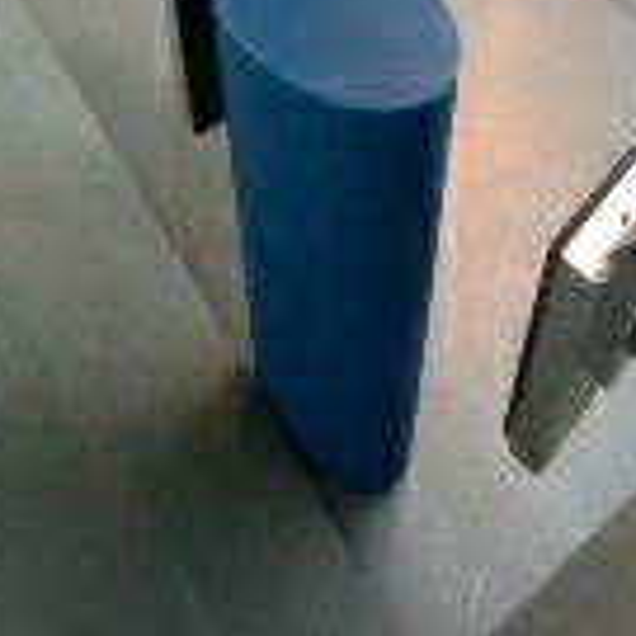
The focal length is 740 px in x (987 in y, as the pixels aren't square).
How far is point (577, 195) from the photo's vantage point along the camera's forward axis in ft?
0.825

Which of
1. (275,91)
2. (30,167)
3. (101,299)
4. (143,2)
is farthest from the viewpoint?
(143,2)

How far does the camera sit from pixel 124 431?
158 mm

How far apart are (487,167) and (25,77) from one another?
0.513 ft

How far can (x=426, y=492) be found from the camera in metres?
0.200

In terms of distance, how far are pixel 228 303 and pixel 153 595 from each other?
11.0cm

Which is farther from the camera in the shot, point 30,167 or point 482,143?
point 482,143

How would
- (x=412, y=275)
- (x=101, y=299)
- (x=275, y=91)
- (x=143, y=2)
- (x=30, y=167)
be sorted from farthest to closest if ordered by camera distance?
(x=143, y=2), (x=30, y=167), (x=101, y=299), (x=412, y=275), (x=275, y=91)

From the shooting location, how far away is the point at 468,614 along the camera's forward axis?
18.3cm

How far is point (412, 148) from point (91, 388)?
8.0 cm

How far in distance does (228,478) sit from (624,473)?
0.111 meters

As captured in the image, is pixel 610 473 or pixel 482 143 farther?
pixel 482 143

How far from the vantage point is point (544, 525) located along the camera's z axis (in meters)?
0.195

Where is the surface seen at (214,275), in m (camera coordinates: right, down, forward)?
(-0.033, -0.010, 0.240)

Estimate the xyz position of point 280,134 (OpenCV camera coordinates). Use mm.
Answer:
(-7, -24, 131)

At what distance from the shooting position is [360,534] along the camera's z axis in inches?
7.67

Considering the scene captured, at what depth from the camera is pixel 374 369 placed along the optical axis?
0.552 feet

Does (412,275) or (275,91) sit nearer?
(275,91)

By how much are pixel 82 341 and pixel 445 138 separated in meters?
0.088

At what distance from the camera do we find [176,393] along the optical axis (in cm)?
17.9

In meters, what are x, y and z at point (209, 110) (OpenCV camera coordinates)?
(-0.024, -0.034, 0.165)

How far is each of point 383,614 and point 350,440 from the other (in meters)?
0.033

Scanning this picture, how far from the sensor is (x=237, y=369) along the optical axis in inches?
8.15
